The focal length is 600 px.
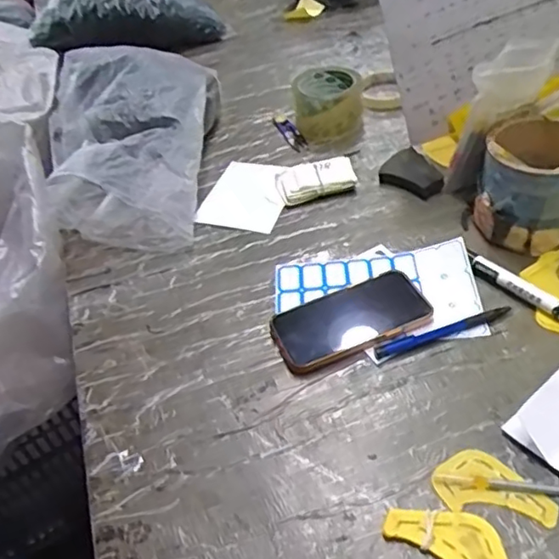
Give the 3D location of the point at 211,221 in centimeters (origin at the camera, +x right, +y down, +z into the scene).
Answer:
(-8.3, -7.1, 73.3)

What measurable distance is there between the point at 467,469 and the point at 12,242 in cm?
59.9

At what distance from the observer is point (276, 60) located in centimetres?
103.7

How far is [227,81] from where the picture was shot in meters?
1.027

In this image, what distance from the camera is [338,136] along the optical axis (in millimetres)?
836

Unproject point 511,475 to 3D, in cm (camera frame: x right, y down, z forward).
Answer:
(17.7, 15.0, 45.7)

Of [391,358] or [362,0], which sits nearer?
[391,358]

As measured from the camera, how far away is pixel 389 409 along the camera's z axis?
0.509m

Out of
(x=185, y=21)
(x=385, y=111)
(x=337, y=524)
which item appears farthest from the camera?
(x=185, y=21)

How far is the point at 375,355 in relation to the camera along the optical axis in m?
0.549

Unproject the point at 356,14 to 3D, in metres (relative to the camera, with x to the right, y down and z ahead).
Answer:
(0.154, -0.532, 1.200)

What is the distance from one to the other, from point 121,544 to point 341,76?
670mm

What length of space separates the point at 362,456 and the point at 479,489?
9.1 centimetres

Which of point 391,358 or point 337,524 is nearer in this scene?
point 337,524

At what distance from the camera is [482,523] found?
43.0 centimetres

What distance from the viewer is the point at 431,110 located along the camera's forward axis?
761mm

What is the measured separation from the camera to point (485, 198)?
62.3 centimetres

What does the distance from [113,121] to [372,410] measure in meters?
0.471

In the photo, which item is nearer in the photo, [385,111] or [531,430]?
[531,430]

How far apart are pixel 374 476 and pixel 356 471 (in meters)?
0.014

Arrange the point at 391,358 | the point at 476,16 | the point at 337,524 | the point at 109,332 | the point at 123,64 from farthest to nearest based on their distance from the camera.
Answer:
1. the point at 123,64
2. the point at 476,16
3. the point at 109,332
4. the point at 391,358
5. the point at 337,524

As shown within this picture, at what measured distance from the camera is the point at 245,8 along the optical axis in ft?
4.154

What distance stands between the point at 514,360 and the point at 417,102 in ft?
1.233
